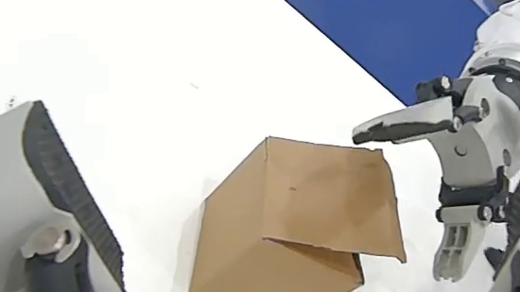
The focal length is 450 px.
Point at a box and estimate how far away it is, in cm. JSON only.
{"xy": [288, 224], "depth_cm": 25.9}
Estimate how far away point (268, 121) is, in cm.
46.2
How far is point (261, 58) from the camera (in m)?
0.53
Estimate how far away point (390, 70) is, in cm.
127.6
